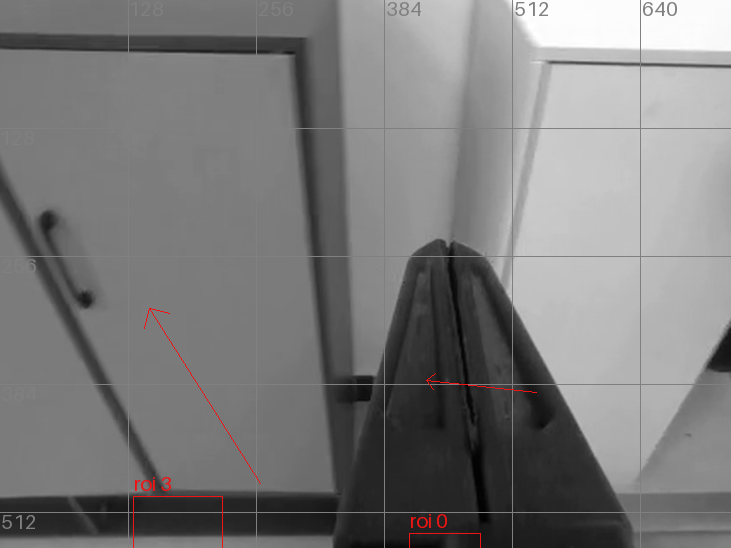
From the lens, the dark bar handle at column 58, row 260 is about 60.1 cm away.
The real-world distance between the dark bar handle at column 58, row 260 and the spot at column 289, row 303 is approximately 23.8 cm.
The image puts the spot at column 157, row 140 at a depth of 51.0 cm.
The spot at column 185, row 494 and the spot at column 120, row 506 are 23.2 cm apart.
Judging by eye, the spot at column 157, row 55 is 46.0 cm from the camera.
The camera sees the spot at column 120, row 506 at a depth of 109.0 cm.
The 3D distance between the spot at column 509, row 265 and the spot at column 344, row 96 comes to 38.5 cm.
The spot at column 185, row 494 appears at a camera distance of 94.7 cm.
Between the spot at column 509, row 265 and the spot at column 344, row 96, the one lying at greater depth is the spot at column 344, row 96.
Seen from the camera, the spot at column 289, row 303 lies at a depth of 63.6 cm.
